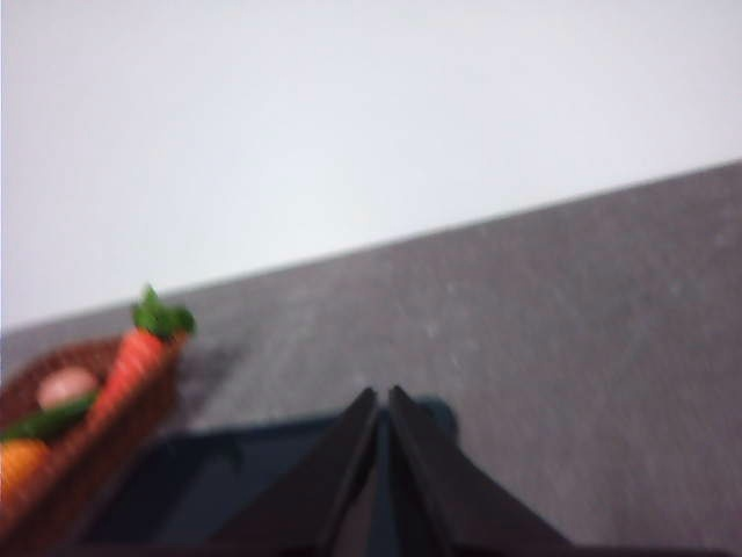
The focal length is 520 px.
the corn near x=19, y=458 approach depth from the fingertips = 24.1 cm
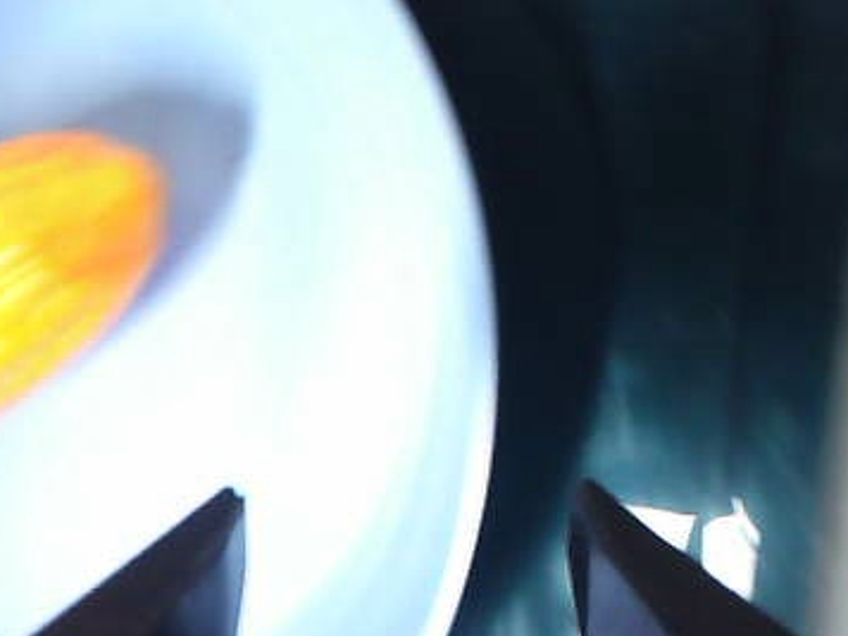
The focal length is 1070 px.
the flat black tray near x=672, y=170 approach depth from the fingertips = 5.3 cm
